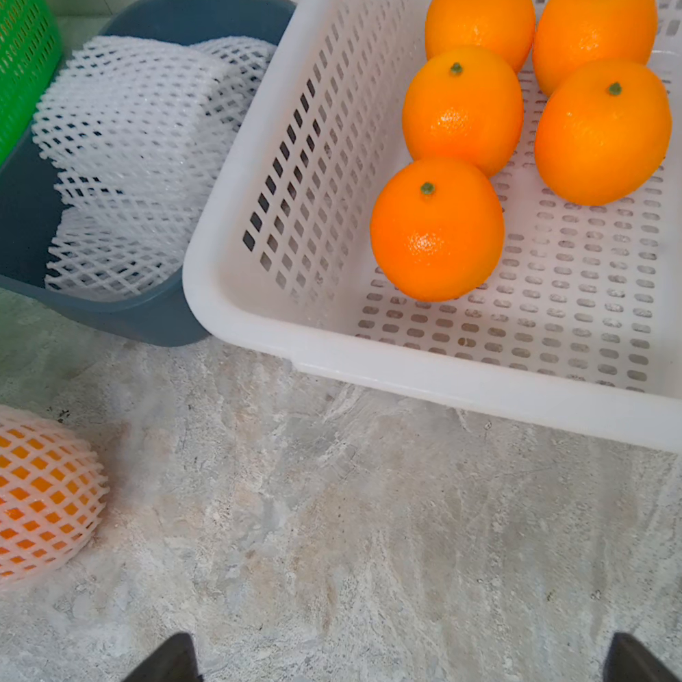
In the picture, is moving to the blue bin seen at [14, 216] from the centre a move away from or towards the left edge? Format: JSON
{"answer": "towards"}
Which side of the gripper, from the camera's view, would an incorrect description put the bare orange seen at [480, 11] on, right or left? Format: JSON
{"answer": "left"}
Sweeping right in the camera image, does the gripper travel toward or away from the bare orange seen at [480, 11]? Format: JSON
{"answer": "toward"}
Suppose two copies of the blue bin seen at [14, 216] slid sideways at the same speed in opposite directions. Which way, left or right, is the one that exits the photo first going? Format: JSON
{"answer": "left"}
